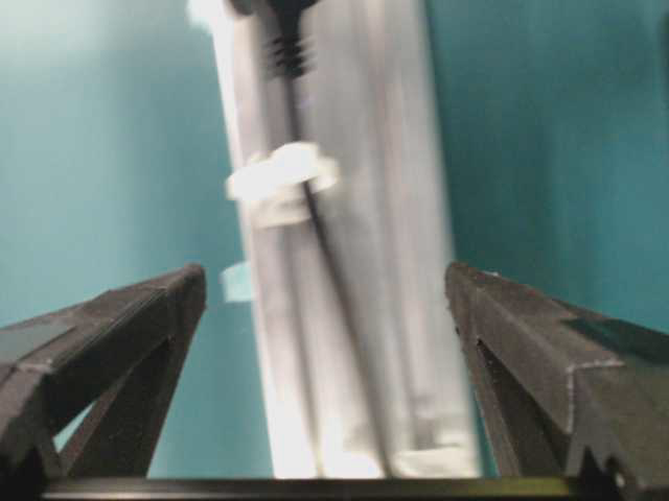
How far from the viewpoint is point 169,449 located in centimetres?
23.0

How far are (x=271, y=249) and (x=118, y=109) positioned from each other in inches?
2.94

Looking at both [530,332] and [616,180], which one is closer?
[530,332]

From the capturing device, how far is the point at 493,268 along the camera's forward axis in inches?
9.17

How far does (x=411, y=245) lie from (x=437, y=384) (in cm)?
4.3

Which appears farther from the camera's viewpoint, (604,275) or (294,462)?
(604,275)

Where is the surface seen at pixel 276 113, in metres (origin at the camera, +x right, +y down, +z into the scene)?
(-0.016, -0.045, 0.209)

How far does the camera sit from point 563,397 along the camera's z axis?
0.282 feet

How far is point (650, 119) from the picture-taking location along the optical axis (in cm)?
23.3

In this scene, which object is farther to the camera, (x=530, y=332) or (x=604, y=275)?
(x=604, y=275)

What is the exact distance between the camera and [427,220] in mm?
207

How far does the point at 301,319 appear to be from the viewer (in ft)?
0.674

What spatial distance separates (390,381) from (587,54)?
5.15 inches

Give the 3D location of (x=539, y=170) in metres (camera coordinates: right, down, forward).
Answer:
(0.072, -0.031, 0.233)

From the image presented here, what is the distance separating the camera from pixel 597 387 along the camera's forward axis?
3.14 inches

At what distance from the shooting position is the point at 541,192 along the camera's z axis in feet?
0.763

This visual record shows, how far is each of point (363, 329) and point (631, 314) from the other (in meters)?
0.098
